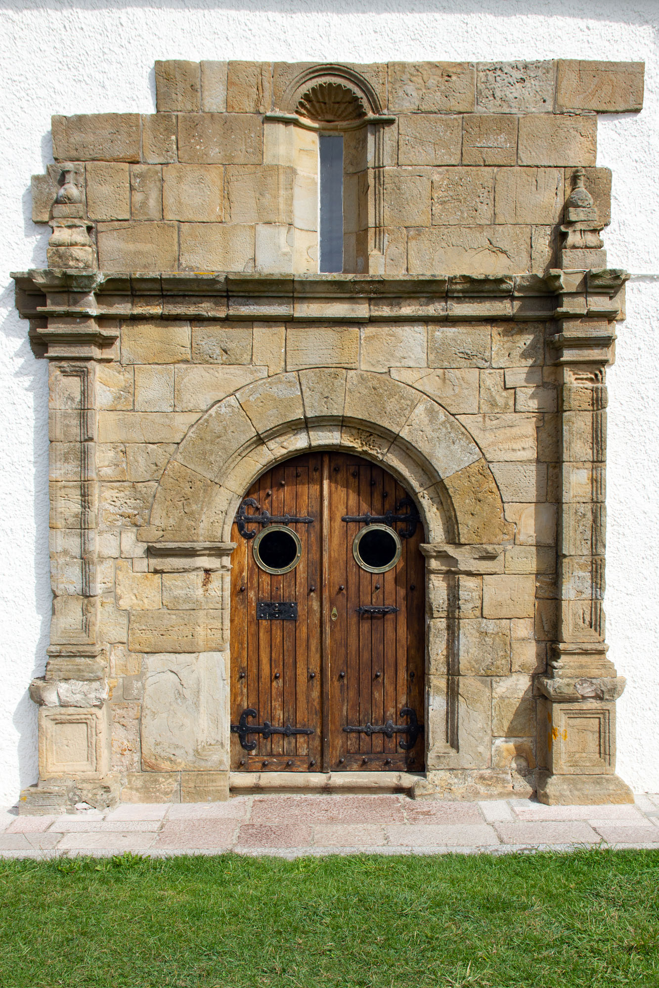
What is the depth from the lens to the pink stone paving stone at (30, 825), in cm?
403.5
